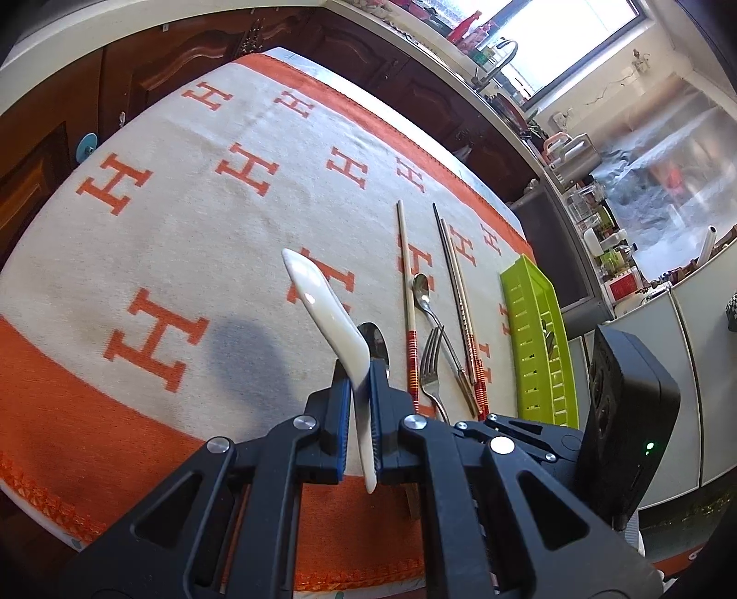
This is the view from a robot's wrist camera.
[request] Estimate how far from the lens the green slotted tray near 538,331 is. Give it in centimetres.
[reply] Depth: 29.0 cm.
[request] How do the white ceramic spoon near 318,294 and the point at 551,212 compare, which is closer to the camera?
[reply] The white ceramic spoon near 318,294, I think.
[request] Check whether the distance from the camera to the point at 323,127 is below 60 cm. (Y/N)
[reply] Y
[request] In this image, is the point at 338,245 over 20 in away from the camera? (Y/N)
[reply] N
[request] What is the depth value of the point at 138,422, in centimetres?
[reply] The point at 138,422 sits about 9.5 cm away.
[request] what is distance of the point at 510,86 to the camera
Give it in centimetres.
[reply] 112.6 cm or so.
